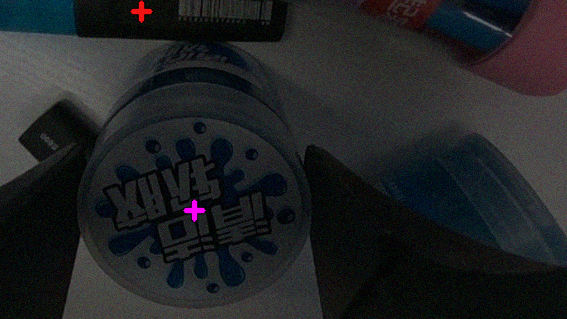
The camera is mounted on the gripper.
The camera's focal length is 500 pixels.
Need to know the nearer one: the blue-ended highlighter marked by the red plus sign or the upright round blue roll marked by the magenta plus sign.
upright round blue roll
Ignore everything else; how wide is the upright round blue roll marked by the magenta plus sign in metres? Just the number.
0.057
